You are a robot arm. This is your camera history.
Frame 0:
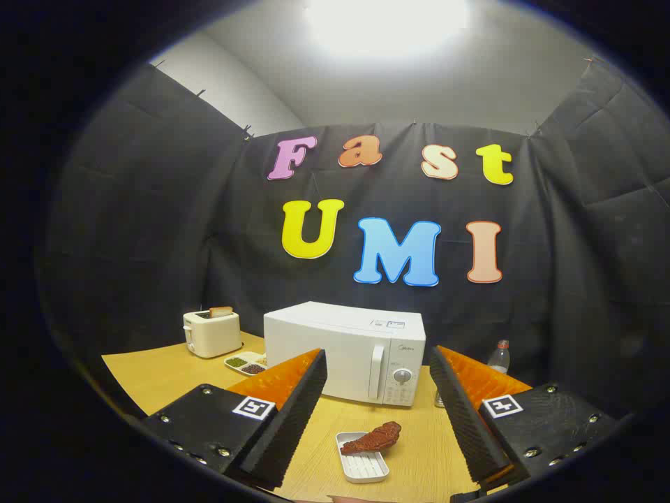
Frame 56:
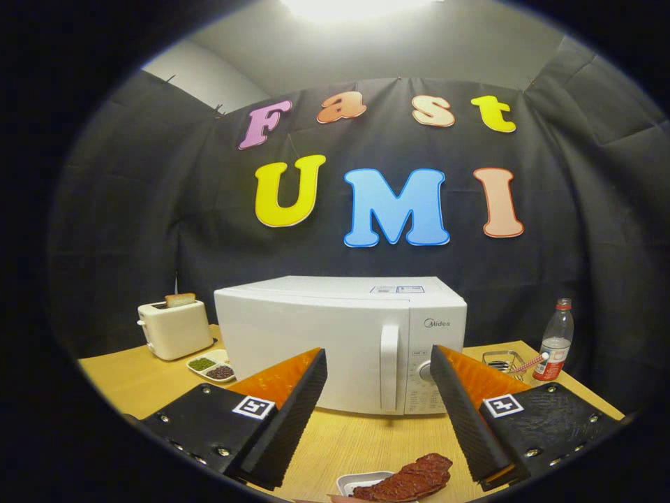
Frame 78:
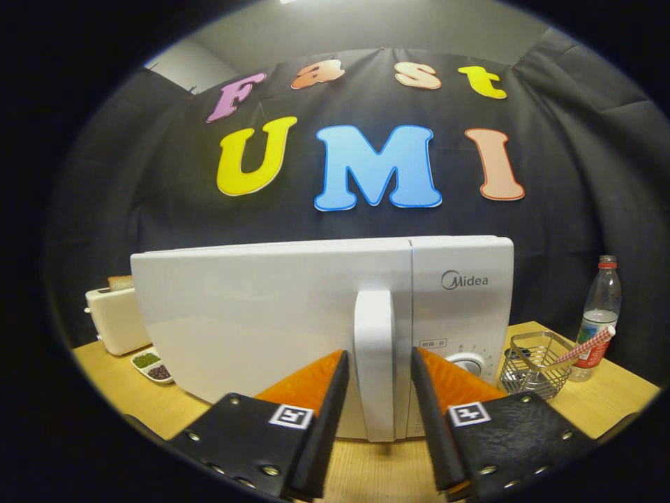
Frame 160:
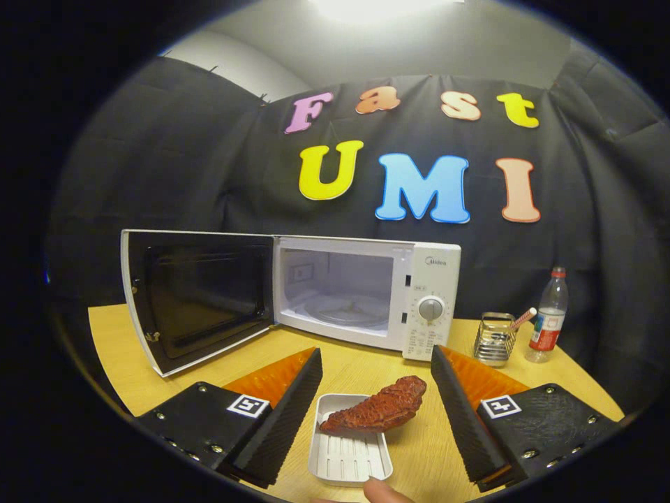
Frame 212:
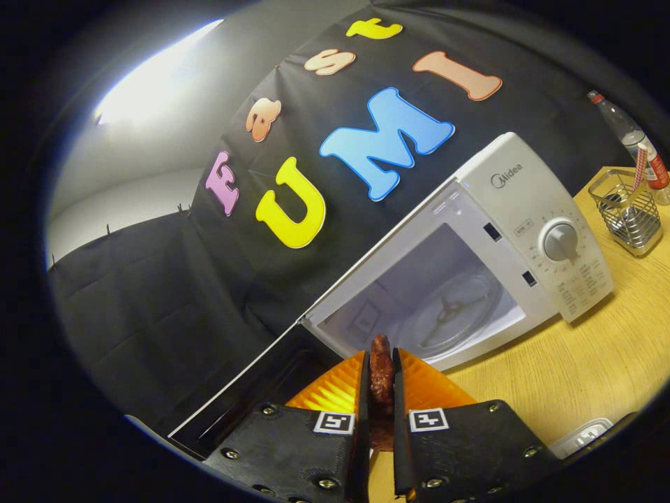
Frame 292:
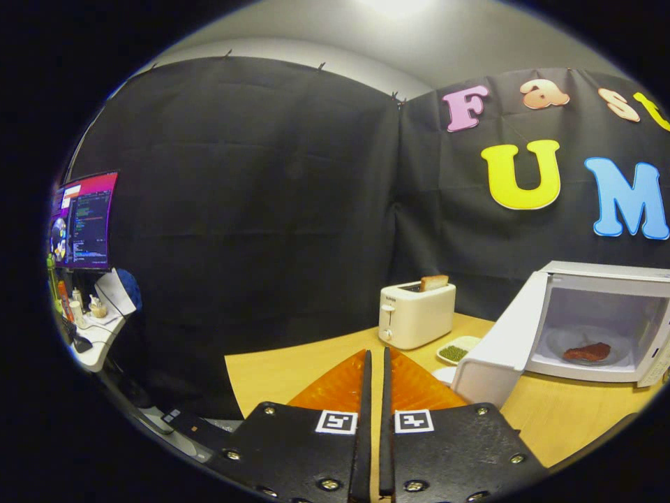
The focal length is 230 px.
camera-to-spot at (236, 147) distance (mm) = 722
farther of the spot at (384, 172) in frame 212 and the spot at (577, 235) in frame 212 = spot at (384, 172) in frame 212
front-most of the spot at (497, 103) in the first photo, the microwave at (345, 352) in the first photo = microwave at (345, 352) in the first photo
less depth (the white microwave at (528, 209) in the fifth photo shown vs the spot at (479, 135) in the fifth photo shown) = white microwave at (528, 209) in the fifth photo shown
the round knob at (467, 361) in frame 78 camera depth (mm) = 115
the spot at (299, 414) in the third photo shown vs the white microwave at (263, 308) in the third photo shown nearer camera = spot at (299, 414) in the third photo shown
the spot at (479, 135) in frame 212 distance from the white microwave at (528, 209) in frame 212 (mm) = 504
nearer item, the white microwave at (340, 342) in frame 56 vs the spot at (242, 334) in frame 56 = white microwave at (340, 342) in frame 56
